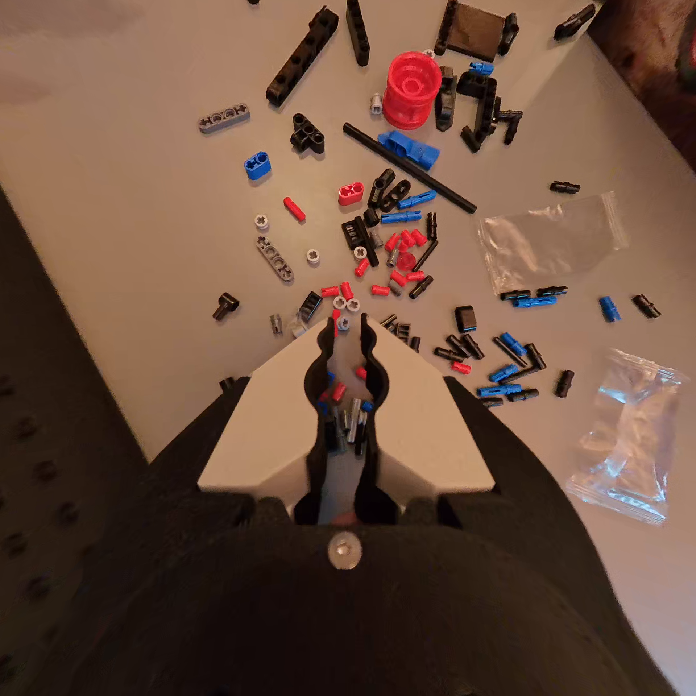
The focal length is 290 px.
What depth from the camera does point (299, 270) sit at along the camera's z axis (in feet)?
0.55

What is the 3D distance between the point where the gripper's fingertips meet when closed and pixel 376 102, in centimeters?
13.6

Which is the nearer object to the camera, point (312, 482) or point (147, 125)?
point (312, 482)

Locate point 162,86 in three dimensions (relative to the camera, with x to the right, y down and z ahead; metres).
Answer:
(-0.111, -0.157, 0.176)

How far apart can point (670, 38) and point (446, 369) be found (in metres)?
0.23

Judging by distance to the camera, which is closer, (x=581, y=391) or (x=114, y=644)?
(x=114, y=644)

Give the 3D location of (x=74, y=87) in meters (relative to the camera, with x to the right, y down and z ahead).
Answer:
(-0.160, -0.153, 0.171)

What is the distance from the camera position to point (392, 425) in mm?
78

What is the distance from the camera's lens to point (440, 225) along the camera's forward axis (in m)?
0.18

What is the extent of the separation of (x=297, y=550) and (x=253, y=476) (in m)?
0.02

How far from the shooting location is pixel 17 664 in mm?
120

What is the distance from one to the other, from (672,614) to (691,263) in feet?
0.67

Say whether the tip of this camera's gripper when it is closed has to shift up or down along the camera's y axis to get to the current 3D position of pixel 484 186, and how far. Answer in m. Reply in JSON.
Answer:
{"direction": "up", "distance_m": 0.086}

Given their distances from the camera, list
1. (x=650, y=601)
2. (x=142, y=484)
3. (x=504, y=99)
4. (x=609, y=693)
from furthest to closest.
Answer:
(x=504, y=99)
(x=650, y=601)
(x=142, y=484)
(x=609, y=693)

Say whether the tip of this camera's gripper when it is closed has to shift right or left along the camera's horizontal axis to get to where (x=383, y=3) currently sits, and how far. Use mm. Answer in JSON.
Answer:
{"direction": "right", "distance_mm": 23}

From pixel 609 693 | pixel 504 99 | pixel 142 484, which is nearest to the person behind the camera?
pixel 609 693

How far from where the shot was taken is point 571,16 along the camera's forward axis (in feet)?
0.63

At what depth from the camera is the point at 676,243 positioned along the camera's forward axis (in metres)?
0.19

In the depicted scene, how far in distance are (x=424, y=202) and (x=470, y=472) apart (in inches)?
6.35

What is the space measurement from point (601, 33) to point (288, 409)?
31.2cm

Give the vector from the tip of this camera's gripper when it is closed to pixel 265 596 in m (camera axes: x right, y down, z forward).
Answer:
(-0.013, 0.052, -0.108)

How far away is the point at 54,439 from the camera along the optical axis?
0.13 m

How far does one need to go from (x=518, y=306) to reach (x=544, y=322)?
0.02 m

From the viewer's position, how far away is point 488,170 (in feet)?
0.60

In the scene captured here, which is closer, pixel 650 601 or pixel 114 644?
pixel 114 644

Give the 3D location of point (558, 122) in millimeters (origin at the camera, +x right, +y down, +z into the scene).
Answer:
(138, -147, 191)

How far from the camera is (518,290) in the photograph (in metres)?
0.17
